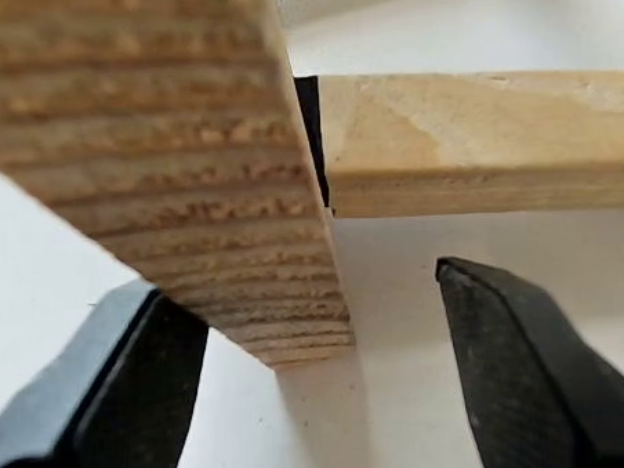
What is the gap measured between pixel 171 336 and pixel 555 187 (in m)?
0.091

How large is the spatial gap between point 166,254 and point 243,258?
1.1cm

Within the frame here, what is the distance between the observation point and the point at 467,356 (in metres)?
0.085

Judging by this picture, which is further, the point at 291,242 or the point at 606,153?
the point at 606,153

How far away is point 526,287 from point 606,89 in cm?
6.9

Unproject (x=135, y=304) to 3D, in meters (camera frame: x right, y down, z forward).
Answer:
(-0.029, 0.012, 0.071)

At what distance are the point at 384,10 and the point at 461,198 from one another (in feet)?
0.370

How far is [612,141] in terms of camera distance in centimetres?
9.6

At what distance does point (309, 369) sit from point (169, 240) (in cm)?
6.2

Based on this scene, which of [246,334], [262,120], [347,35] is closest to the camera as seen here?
[262,120]

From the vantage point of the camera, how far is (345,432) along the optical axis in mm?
101

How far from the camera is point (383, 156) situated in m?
0.097

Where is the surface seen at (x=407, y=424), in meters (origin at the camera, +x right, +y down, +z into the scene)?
(0.024, 0.047, 0.100)

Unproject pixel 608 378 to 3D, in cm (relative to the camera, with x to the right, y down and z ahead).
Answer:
(4.1, 2.0, 5.5)

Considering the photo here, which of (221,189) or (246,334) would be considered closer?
(221,189)

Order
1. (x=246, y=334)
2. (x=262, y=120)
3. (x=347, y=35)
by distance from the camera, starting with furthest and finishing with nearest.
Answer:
(x=347, y=35) → (x=246, y=334) → (x=262, y=120)

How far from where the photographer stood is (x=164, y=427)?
74 millimetres

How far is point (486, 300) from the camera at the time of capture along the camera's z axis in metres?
0.073

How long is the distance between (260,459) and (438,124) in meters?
0.091

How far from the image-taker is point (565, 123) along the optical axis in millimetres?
99

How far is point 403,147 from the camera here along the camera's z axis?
98 mm

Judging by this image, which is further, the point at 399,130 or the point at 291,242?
the point at 399,130

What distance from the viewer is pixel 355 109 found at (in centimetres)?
10.5
